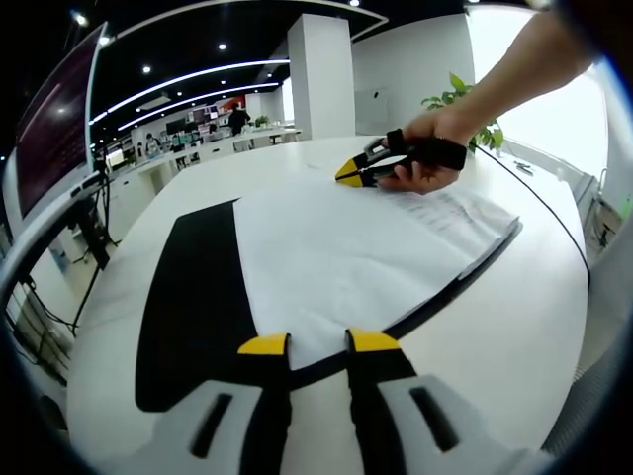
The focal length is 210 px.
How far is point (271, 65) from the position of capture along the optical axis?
4367 millimetres

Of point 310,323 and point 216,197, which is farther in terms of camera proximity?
point 216,197

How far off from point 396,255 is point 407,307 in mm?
55

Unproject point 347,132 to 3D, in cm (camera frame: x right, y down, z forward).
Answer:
(43.0, -157.0, 279.7)

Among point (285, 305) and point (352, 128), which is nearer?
point (285, 305)

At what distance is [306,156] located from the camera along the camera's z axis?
1.988 ft

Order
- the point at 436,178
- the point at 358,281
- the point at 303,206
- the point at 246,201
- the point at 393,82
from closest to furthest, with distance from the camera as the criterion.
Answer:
the point at 358,281
the point at 436,178
the point at 303,206
the point at 246,201
the point at 393,82

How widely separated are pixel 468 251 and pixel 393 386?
164 mm

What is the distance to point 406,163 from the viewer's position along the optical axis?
23.9 cm

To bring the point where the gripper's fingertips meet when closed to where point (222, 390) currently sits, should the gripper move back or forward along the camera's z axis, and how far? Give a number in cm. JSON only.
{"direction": "back", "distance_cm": 6.1}

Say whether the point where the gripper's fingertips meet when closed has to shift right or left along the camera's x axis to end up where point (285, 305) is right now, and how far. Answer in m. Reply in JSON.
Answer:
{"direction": "left", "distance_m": 0.028}

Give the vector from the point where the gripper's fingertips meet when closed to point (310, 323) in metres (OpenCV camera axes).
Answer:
(-0.009, -0.002, 0.013)

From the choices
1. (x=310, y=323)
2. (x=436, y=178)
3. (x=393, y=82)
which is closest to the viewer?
(x=310, y=323)

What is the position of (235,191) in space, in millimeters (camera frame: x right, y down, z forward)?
(-164, -92, 383)

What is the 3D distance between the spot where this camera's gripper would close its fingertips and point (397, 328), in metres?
0.050

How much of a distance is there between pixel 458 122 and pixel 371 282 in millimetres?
206

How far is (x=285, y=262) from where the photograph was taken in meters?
0.184

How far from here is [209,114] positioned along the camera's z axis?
3.745 metres

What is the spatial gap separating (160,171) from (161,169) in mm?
64

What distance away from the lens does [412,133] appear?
22.0cm

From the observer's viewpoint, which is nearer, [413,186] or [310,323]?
[310,323]

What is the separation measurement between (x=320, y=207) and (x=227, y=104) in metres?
7.097

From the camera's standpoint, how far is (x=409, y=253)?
17.3cm

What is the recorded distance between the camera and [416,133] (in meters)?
0.216

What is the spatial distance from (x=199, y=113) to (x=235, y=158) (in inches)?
178.19

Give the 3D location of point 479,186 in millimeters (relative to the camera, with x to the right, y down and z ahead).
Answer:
(353, -113, 348)

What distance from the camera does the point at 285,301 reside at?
0.147 metres
